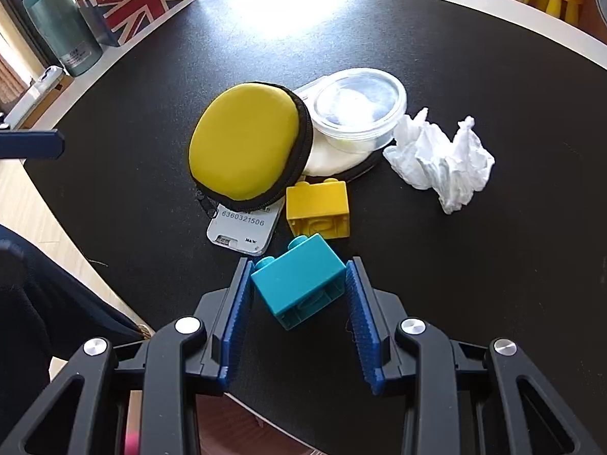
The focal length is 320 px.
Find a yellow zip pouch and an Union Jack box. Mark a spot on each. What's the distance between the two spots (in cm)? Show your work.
Yellow zip pouch: pixel (251, 143), depth: about 16.5 cm
Union Jack box: pixel (120, 7), depth: about 33.6 cm
Gap across the image: about 32.4 cm
Depth gap = 33.6 - 16.5 = 17.1 cm
Straight-line distance = sqrt(gap across the image^2 + depth gap^2) = sqrt(32.4^2 + 17.1^2) = 36.6 cm
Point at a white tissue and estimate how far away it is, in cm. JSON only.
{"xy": [424, 157], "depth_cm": 15.3}
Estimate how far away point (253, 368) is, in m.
0.146
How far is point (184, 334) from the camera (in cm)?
7.2
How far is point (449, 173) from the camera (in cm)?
14.2
